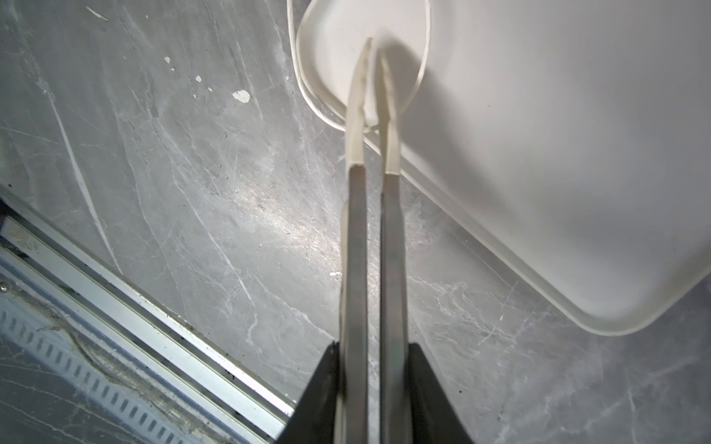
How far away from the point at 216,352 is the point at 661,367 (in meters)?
0.368

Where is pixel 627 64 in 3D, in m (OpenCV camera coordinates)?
(0.161, -0.089, 0.157)

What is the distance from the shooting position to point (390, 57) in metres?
0.170

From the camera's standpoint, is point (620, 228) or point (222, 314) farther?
point (222, 314)

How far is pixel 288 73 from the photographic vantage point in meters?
0.182

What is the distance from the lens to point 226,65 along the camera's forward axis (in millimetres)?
185

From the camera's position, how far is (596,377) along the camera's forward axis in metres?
0.198

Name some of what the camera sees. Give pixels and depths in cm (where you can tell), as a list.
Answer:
- white tray [539,154]: 17.1 cm
- white cord handle [421,73]

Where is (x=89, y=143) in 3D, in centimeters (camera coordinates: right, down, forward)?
(-23.6, -5.5, 20.7)

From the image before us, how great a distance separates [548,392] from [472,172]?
18.2cm

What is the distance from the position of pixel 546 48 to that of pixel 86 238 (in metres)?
0.392

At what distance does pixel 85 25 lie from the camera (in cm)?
19.1

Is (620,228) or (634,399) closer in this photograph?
(620,228)

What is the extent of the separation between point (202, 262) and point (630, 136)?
332mm

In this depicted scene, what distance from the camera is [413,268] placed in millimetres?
198

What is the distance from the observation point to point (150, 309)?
227 mm

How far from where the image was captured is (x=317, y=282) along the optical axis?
0.208 m

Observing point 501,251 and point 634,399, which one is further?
point 634,399
